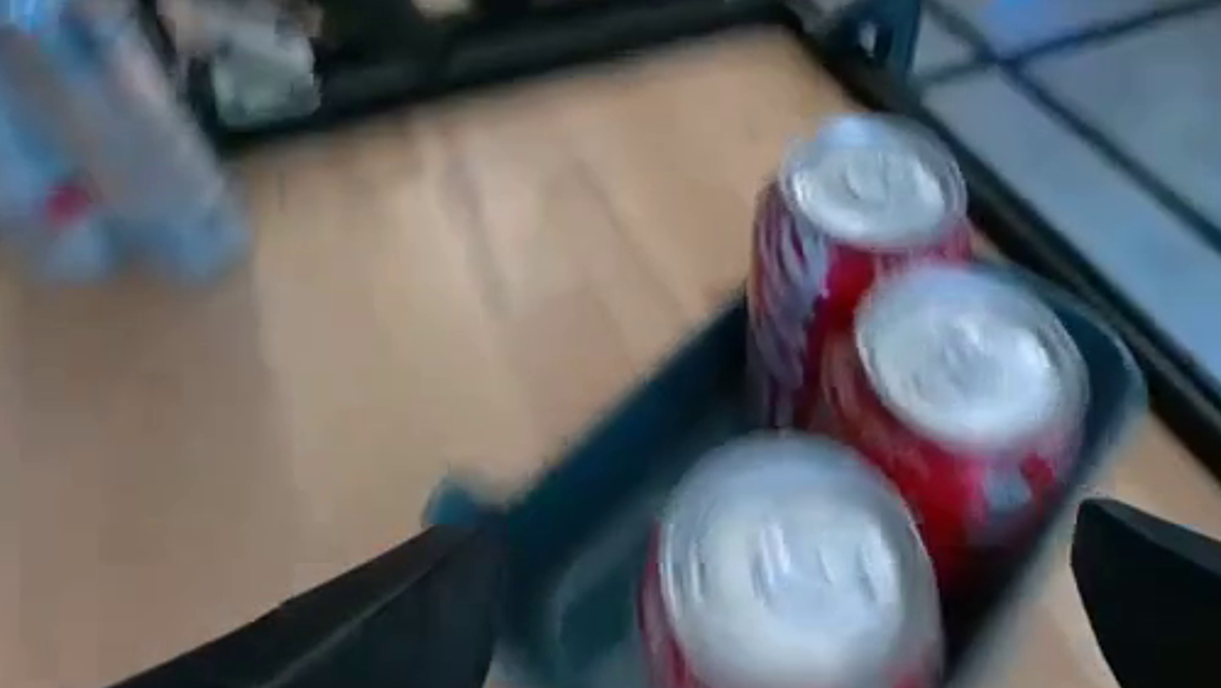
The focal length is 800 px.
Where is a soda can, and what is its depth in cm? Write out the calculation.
Location: (786, 598)
Endpoints: (644, 649), (935, 596)
Span in the image = √((935 − 644)² + (649 − 596)²) = 296 px
True span ≈ 6.0 cm
Depth = focal length × true span / span in the image = 800 × 6.0 / 296 = 16.2 cm
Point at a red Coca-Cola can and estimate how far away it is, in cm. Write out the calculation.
Location: (862, 206)
Endpoints: (750, 337), (936, 142)
Span in the image = √((936 − 750)² + (337 − 142)²) = 269 px
True span ≈ 8.1 cm
Depth = focal length × true span / span in the image = 800 × 8.1 / 269 = 24.1 cm
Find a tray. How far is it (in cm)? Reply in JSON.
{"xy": [581, 522], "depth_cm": 28.6}
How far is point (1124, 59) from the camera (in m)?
2.04
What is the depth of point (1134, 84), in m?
1.98
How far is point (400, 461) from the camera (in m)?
0.32
